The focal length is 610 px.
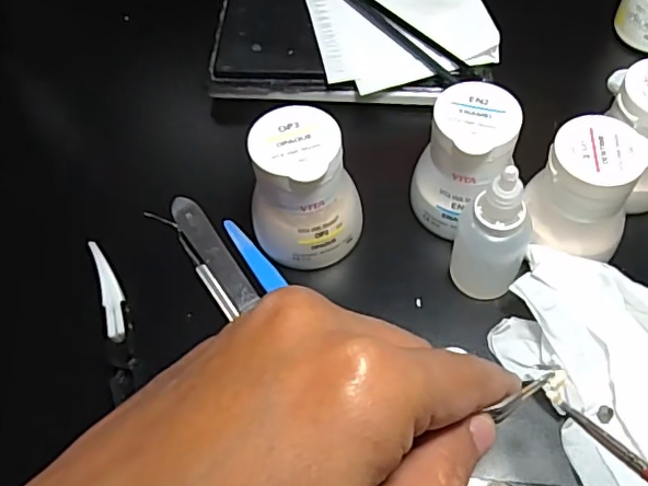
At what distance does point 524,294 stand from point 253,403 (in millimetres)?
145

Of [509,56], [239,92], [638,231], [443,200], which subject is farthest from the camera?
[509,56]

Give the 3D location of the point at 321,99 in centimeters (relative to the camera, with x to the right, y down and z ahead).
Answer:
(-0.1, -7.8, 33.0)

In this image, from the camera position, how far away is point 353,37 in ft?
1.08

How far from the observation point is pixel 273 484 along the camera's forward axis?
12.7cm

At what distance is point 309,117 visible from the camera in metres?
0.25

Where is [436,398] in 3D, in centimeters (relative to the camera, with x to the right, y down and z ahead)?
(2.8, 3.8, 14.7)

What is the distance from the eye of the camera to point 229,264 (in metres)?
0.29

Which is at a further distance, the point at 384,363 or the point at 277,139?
the point at 277,139

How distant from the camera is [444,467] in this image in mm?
158

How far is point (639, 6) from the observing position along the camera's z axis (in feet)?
1.06

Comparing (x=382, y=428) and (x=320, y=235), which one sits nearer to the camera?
(x=382, y=428)

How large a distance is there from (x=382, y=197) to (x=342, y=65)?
2.96 inches

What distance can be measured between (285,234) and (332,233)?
0.79 inches

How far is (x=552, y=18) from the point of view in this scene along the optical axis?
0.49 meters

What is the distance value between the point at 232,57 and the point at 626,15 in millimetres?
226

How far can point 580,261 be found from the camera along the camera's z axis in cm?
24.8

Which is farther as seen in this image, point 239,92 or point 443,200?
point 239,92

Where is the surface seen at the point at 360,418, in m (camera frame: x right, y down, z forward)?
(0.008, 0.037, 0.130)

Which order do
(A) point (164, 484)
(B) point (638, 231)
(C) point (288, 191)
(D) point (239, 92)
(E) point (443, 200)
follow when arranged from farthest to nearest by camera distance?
1. (D) point (239, 92)
2. (B) point (638, 231)
3. (E) point (443, 200)
4. (C) point (288, 191)
5. (A) point (164, 484)

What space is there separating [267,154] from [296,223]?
0.113ft

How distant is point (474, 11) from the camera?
0.33 meters

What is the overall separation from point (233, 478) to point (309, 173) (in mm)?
132
